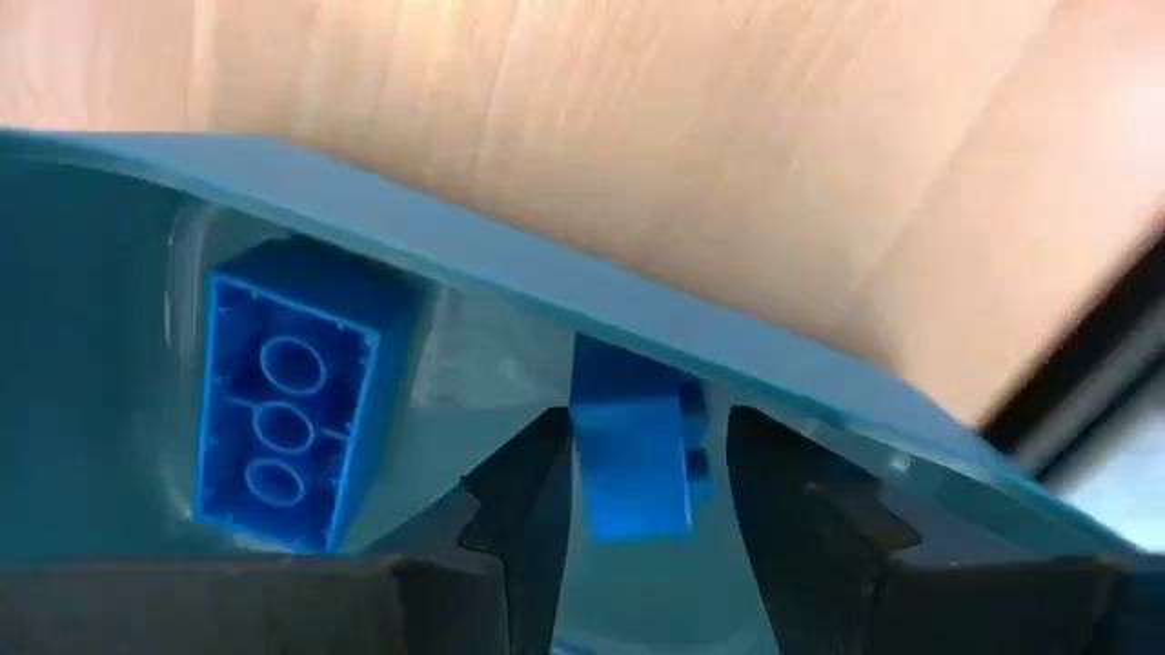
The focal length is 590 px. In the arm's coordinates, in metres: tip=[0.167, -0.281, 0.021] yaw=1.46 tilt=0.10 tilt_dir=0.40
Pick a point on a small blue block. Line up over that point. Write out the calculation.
Small blue block: pixel (627, 446)
Where the gripper would land: (642, 435)
Error right in the image: about -0.005 m
Error up in the image: about 0.005 m
Image right, in the arm's axes = (cos(yaw), sin(yaw)) = (cos(1.46), sin(1.46)) = (0.111, 0.994)
Image up, in the arm's axes = (-sin(yaw), cos(yaw)) = (-0.994, 0.111)
Move = error right * image right + error up * image up = -0.005 * (0.111, 0.994) + 0.005 * (-0.994, 0.111) = (-0.006, -0.004) m
Goal = tip + move = (0.167, -0.281) + (-0.006, -0.004) = (0.161, -0.285) m
Length of the move = sqrt((-0.006)^2 + (-0.004)^2) = 0.007 m
Lined up to begin with (within 0.02 m)? 0.007 < 0.02, so yes
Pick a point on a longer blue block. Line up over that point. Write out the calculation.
Longer blue block: pixel (283, 410)
Where the gripper would land: (642, 435)
Error right in the image: about -0.072 m
Error up in the image: about -0.001 m
Image right, in the arm's axes = (cos(yaw), sin(yaw)) = (cos(1.46), sin(1.46)) = (0.111, 0.994)
Image up, in the arm's axes = (-sin(yaw), cos(yaw)) = (-0.994, 0.111)
Move = error right * image right + error up * image up = -0.072 * (0.111, 0.994) + (-0.001) * (-0.994, 0.111) = (-0.007, -0.072) m
Goal = tip + move = (0.167, -0.281) + (-0.007, -0.072) = (0.160, -0.353) m
Length of the move = sqrt((-0.007)^2 + (-0.072)^2) = 0.072 m
Lined up to begin with (within 0.02 m)? 0.072 >= 0.02, so no
